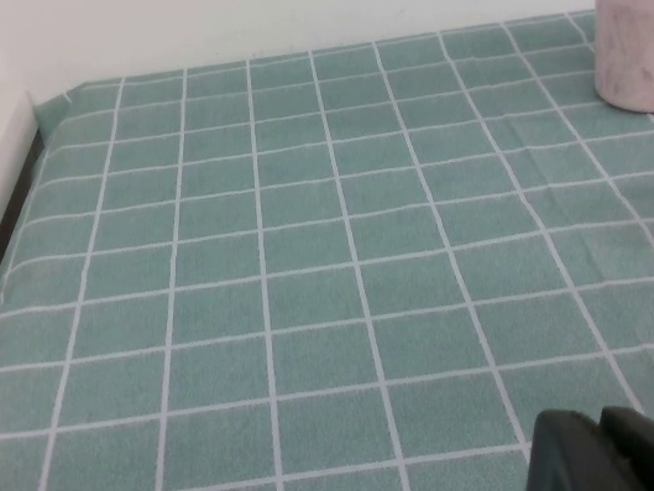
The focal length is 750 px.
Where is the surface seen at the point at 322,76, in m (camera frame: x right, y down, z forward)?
(-0.004, -0.130, 0.586)

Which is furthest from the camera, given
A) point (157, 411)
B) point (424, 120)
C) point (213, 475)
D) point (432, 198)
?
point (424, 120)

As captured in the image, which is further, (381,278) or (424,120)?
(424,120)

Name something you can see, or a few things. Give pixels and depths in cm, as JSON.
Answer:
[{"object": "pink cup", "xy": [644, 36], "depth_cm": 45.4}]

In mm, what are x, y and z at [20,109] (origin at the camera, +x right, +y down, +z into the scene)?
(-241, -107, 594)

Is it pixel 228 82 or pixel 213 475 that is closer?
pixel 213 475

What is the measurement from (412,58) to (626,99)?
0.554 feet

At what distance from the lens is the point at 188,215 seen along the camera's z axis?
0.456 meters

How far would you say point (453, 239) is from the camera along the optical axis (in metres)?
0.413

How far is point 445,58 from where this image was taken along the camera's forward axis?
588 mm

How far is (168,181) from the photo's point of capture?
0.490 metres

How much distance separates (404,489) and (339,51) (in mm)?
413

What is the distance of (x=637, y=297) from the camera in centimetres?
36.5

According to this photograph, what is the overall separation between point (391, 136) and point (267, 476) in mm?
270

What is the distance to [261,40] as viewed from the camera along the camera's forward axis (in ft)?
2.008

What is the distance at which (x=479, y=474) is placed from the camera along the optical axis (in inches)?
11.66

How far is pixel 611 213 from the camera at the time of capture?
1.372 feet

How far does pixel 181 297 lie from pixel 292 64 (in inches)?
10.88
